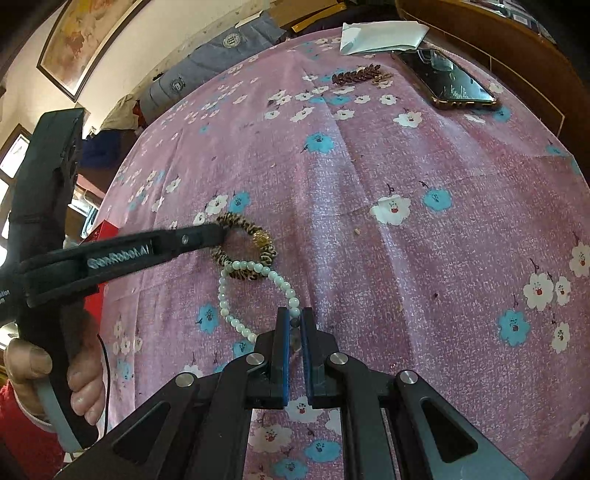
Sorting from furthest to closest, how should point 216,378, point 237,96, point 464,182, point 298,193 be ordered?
point 237,96
point 298,193
point 464,182
point 216,378

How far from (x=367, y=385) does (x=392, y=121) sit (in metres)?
0.19

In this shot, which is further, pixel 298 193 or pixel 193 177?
pixel 193 177

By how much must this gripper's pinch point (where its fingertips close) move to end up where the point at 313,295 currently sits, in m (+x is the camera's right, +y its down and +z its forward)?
(0.012, -0.013, 0.001)

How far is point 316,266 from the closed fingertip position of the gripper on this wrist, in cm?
3.4

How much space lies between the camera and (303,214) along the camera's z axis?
0.506 ft

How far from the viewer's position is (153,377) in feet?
0.52

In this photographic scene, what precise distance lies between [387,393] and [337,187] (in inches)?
5.12

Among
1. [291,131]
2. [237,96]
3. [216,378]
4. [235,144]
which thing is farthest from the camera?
[237,96]

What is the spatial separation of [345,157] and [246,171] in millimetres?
95

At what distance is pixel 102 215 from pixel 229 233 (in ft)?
1.66

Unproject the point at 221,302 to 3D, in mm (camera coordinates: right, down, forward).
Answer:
(-49, 34, 154)

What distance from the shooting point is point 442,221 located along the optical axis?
0.11 meters

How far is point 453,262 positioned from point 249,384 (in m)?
0.12

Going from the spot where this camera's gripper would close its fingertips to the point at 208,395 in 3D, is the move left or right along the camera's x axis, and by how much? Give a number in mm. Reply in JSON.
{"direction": "left", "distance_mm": 30}

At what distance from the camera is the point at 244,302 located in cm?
14.8

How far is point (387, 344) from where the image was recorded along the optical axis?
0.10 meters

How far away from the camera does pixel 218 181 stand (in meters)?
0.22

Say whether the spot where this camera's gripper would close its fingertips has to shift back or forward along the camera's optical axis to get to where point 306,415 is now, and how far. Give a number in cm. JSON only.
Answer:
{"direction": "back", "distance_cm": 2.6}

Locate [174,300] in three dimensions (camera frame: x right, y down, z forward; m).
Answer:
(-0.104, 0.040, 0.180)

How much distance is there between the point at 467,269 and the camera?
0.10 m

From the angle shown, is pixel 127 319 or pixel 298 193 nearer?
pixel 298 193

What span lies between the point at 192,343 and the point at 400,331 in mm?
145

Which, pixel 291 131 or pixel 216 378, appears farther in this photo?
pixel 291 131

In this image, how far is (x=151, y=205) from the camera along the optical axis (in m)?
0.28

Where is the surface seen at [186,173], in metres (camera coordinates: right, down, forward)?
(-0.138, -0.107, 0.263)

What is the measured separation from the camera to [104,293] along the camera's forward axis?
26.3cm
